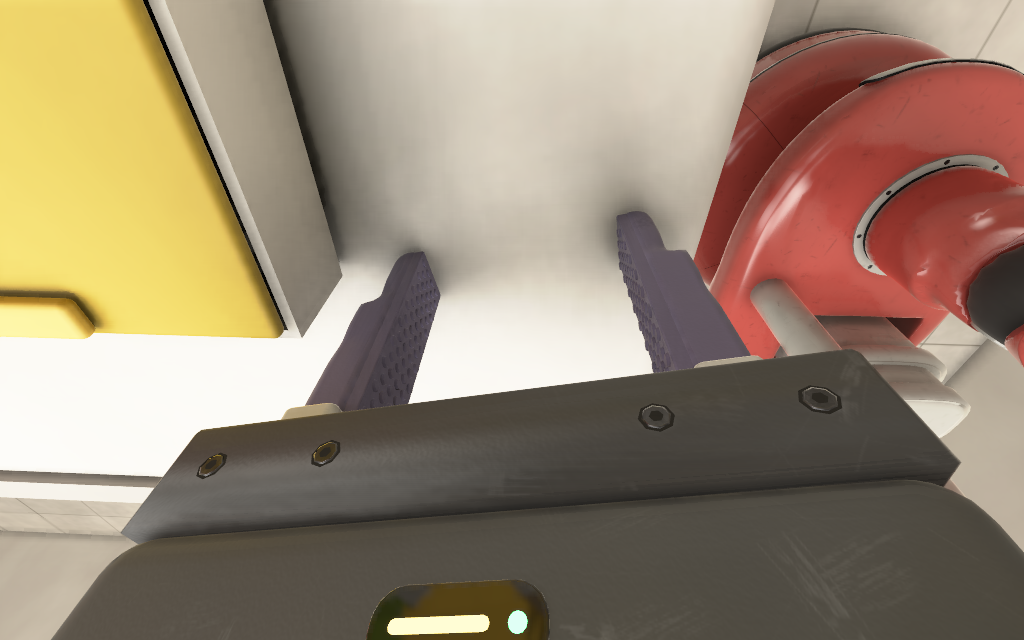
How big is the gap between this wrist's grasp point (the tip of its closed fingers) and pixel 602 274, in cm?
3.0

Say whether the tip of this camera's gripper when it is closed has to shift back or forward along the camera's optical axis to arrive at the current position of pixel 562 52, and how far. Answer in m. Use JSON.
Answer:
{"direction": "back", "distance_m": 0.039}

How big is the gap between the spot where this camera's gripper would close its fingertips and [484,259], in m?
0.01

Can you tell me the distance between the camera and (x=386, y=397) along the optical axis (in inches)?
4.14

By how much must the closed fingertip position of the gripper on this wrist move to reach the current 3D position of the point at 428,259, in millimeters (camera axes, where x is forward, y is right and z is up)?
(3, -34, 0)

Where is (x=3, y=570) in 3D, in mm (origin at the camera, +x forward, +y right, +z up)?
(1961, -2360, -1163)

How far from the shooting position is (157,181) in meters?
0.09

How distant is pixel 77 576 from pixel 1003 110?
10.697 ft

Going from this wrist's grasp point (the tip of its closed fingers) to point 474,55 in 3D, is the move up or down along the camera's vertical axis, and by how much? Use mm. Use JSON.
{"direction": "up", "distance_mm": 49}

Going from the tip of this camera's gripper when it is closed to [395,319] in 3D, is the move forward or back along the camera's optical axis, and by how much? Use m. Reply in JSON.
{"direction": "back", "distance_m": 0.032}

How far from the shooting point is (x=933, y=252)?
47.3 cm

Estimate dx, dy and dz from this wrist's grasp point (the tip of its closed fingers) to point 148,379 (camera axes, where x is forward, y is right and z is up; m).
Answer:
(0.050, -0.177, -0.051)

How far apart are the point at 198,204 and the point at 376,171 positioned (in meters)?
0.05

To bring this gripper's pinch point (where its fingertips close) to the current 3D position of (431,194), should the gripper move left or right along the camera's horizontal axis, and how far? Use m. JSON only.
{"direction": "left", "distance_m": 0.030}

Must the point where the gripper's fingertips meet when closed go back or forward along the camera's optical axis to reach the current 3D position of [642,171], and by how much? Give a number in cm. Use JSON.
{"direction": "back", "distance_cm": 2.0}

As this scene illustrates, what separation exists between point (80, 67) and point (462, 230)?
94 millimetres

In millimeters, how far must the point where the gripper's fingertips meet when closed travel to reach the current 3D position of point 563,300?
25

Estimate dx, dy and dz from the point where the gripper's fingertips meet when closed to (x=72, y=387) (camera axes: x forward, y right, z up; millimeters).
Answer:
(56, -219, -55)

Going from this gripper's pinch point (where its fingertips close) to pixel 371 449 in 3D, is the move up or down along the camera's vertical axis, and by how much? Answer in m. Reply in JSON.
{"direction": "down", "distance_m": 0.042}

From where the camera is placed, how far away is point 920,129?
1.578ft
